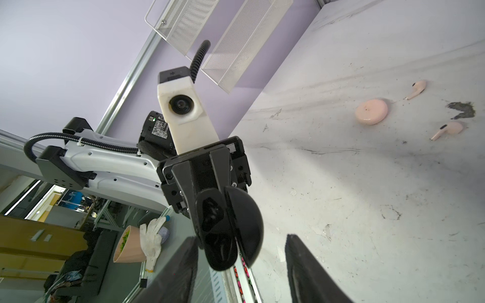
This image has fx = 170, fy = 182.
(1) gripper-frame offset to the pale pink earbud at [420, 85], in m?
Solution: 0.299 meters right, then 0.049 meters up, then 0.236 meters forward
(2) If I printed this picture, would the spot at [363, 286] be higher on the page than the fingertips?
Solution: no
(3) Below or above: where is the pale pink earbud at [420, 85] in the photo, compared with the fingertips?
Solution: above
